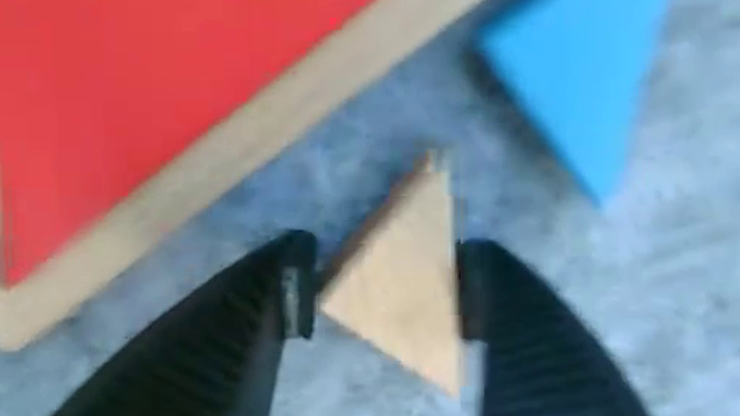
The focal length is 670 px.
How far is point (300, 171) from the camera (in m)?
0.108
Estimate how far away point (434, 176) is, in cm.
10.2
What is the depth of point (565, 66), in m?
0.097
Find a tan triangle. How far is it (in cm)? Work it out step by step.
Location: (393, 294)
Opposite edges: (330, 284), (454, 274)
Span in pixels = sqrt((454 - 330)^2 + (284 - 274)^2) = 124 px
Real span: about 2.1 cm
Depth = focal length * real span / span in pixels = 670 * 2.1 / 124 = 11.3 cm
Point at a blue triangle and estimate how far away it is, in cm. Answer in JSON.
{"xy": [571, 51], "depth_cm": 9.6}
